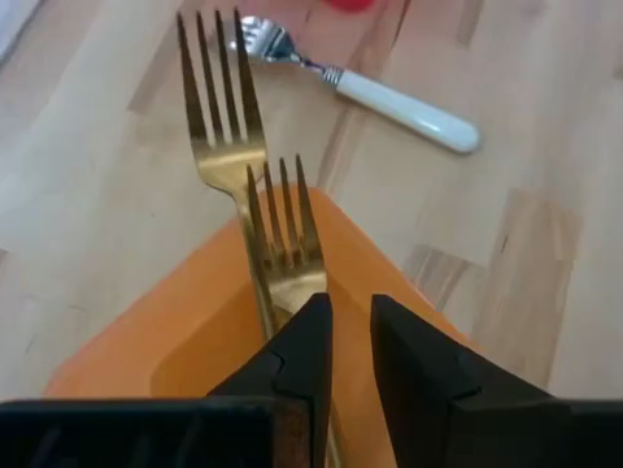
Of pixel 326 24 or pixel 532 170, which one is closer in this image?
pixel 532 170

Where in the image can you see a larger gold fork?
(213, 105)

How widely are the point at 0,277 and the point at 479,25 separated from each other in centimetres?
30.6

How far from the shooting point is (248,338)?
0.21 m

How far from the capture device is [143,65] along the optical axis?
0.806ft

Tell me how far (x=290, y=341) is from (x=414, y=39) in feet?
0.77

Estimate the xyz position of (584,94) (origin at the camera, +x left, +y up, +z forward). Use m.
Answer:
(-0.163, 0.083, 0.248)

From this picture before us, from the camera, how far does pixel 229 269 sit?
213 mm

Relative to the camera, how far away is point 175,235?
22.1 cm

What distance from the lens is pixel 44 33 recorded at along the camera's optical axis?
0.25 metres

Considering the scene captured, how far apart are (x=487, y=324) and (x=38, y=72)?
0.940ft

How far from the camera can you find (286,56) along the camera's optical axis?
0.24 m

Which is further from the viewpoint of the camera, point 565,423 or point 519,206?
point 519,206

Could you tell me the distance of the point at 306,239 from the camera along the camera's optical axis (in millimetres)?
158

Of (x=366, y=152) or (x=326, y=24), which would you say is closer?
(x=366, y=152)

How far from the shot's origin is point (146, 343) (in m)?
0.20

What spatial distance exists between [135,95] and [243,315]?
0.14 metres

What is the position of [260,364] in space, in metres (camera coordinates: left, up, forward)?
(0.008, -0.021, 0.068)

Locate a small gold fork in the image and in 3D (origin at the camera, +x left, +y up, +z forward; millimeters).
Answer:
(297, 282), at (5, -18, 157)
